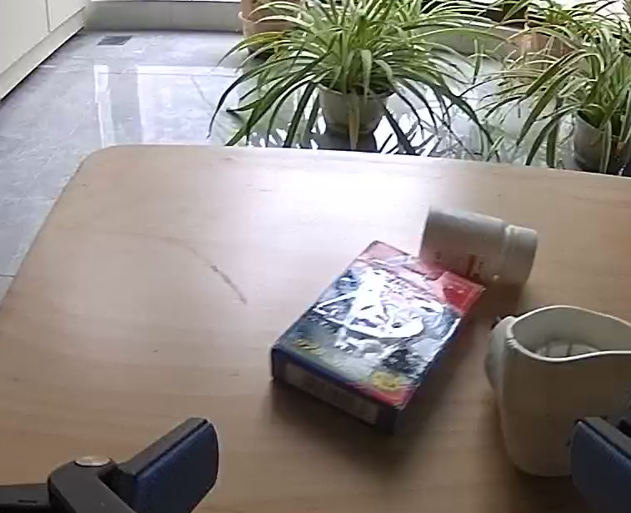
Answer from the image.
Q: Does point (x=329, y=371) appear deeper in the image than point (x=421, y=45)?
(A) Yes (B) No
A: (B)
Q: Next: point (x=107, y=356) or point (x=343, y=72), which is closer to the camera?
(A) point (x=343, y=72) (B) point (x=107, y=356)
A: (B)
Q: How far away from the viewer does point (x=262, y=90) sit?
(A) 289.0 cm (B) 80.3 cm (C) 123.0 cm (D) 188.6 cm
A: (C)
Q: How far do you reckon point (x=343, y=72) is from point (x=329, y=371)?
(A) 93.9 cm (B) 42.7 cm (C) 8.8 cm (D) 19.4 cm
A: (A)
